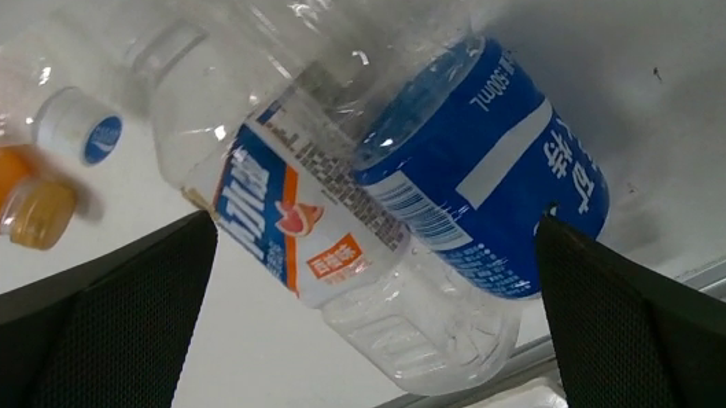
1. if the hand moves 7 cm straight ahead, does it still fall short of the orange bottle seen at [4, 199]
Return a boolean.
true
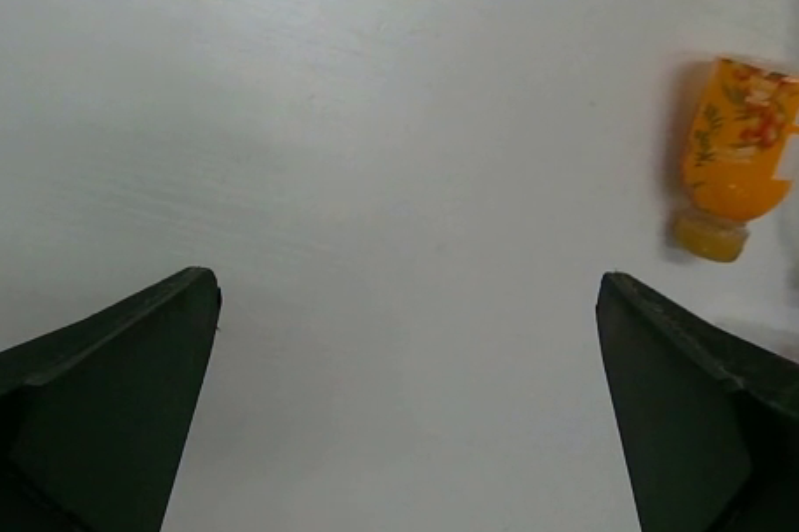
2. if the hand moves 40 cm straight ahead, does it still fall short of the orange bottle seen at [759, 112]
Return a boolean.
false
